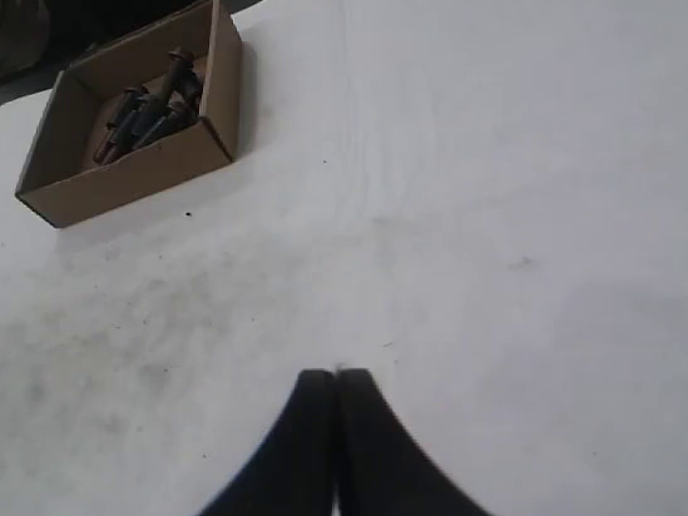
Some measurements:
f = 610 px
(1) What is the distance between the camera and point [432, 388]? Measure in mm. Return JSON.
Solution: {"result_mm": 270}
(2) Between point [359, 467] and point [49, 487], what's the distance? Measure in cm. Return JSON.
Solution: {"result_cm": 28.3}
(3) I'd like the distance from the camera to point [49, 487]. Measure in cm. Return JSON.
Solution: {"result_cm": 30.8}
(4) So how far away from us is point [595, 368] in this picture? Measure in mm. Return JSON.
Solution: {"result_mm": 252}
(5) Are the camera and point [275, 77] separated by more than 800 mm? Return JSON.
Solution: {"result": false}
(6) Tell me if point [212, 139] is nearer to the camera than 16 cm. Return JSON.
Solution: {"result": false}
